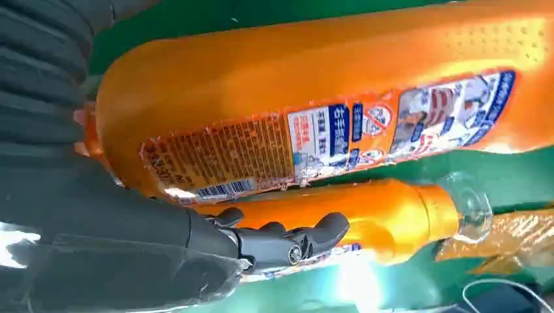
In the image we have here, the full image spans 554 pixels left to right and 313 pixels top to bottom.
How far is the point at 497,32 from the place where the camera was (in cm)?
11.9

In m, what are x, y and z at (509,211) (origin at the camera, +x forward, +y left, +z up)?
(0.356, -0.296, -0.068)

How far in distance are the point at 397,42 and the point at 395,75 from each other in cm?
1.4

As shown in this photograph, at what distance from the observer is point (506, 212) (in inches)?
14.08

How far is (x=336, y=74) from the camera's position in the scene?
116 millimetres

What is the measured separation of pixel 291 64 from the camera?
4.50 inches

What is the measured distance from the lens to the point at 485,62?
120 mm

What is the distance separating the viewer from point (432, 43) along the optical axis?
0.119 metres

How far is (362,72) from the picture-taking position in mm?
117

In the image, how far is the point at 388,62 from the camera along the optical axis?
11.8 centimetres

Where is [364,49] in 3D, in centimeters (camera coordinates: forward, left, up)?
(11.7, -3.6, 4.6)

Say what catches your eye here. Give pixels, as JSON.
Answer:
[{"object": "capped bottle", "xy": [366, 214]}]
